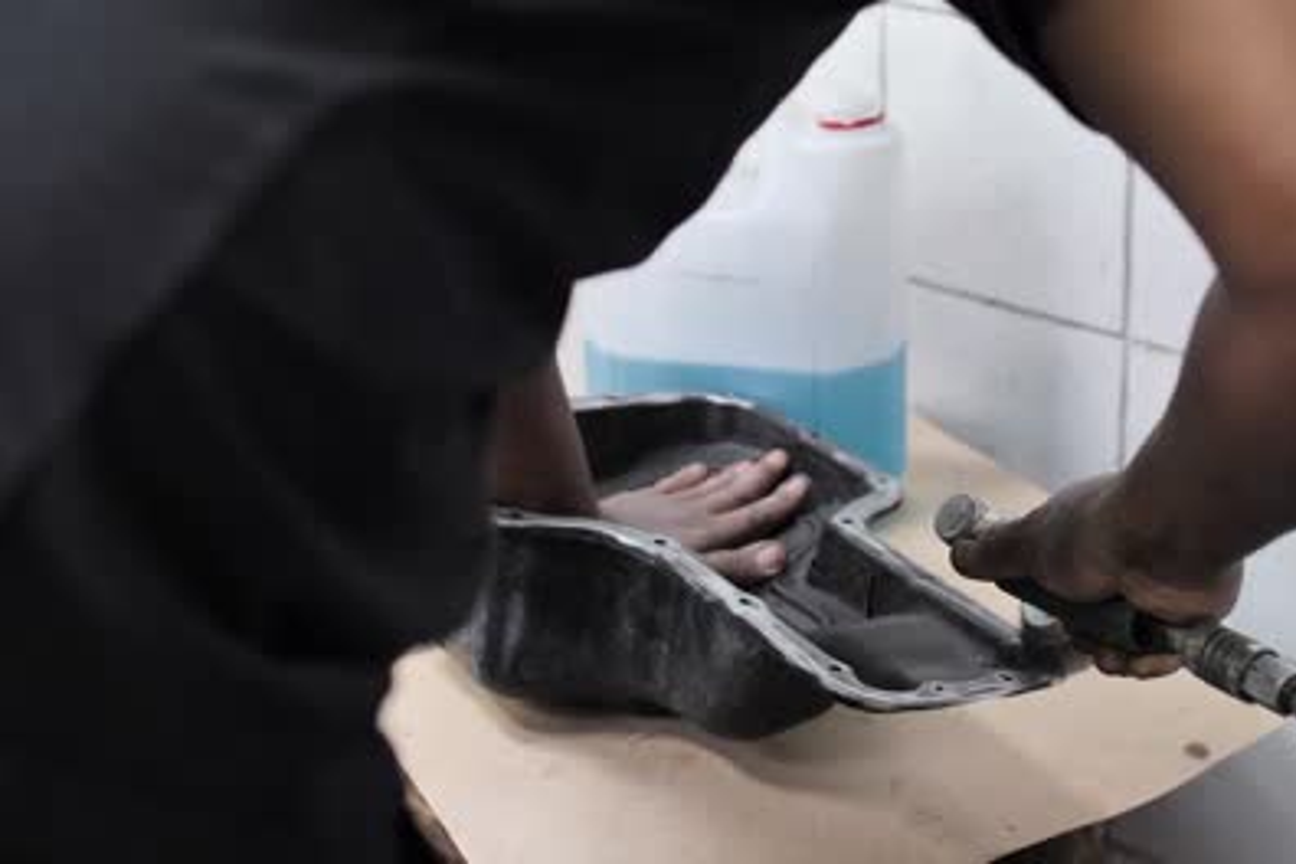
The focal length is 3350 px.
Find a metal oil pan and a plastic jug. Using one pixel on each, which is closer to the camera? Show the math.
Metal oil pan: at (718, 626), depth ≈ 182.0 cm
Plastic jug: at (777, 289), depth ≈ 211.3 cm
Depths: 182.0 < 211.3
Closer: metal oil pan
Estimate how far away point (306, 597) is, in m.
1.264
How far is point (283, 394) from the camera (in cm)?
123.1
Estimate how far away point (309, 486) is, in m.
1.256
